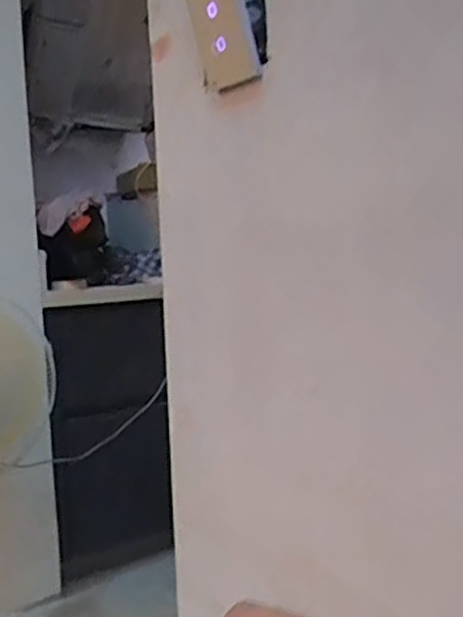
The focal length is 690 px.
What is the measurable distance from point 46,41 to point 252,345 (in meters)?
1.69

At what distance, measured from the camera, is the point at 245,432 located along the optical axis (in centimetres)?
79.0

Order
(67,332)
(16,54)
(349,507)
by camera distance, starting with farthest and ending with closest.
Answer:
(67,332)
(16,54)
(349,507)

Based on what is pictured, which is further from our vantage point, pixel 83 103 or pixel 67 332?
pixel 83 103

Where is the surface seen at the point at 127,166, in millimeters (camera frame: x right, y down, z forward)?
(-357, -488, 2415)

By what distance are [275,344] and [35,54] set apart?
1752 mm

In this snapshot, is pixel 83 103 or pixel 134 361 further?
pixel 83 103

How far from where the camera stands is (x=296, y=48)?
64.1 centimetres

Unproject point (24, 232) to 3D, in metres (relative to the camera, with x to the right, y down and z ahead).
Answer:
(-0.538, -0.197, 1.825)

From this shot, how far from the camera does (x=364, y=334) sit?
23.95 inches

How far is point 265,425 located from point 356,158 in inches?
12.60

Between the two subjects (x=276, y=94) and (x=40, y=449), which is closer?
(x=276, y=94)

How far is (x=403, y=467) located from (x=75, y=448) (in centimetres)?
164.4

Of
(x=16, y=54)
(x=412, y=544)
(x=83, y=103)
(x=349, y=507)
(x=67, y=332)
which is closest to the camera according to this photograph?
(x=412, y=544)

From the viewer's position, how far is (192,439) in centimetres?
87.9

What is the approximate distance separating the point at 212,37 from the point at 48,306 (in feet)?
4.37

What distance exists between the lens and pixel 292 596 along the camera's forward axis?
736mm

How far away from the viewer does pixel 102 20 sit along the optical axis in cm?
204.7

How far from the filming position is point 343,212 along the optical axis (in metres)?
0.59

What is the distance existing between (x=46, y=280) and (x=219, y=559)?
121.7 cm

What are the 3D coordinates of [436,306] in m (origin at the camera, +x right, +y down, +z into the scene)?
(0.162, -0.001, 0.545)

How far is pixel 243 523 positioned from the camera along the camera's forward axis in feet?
2.66

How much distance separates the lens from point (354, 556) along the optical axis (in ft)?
2.14
